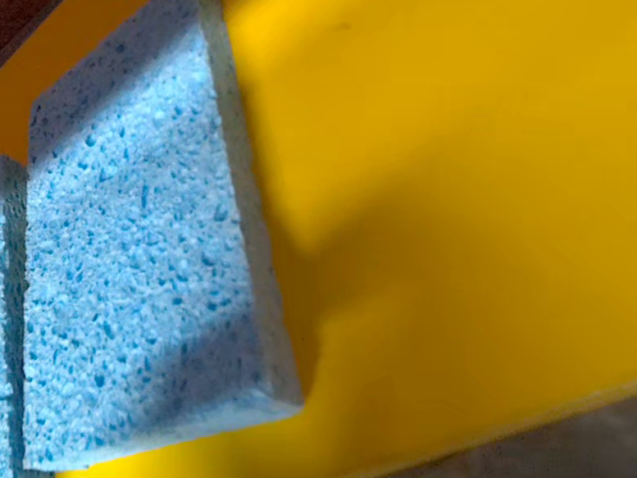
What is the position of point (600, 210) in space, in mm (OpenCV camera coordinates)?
(42, -4, 107)

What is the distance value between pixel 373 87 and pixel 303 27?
0.094 ft

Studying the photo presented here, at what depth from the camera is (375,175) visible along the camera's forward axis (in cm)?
12.5

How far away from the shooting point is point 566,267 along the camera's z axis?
0.106 metres

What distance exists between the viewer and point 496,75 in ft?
0.401

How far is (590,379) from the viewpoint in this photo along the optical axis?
100 millimetres

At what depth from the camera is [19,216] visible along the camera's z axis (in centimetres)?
16.6

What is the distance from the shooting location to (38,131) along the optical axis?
16.9 cm

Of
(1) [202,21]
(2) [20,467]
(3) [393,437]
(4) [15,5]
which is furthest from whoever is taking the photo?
(4) [15,5]

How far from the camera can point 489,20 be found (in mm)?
127

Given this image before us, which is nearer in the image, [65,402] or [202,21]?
[65,402]

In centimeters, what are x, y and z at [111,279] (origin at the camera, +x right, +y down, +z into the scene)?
(-5.2, 0.9, 13.2)

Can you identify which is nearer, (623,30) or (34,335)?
(623,30)

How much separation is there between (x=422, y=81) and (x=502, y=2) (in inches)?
0.76

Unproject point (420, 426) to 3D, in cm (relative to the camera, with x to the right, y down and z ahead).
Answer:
(1.6, 3.1, 10.6)

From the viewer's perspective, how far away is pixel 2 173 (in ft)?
0.560

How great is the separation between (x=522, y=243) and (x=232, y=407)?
0.058m

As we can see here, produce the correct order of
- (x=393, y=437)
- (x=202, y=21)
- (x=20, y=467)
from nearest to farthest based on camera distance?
(x=393, y=437), (x=20, y=467), (x=202, y=21)

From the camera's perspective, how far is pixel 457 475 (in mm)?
114

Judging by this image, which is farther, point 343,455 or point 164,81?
point 164,81
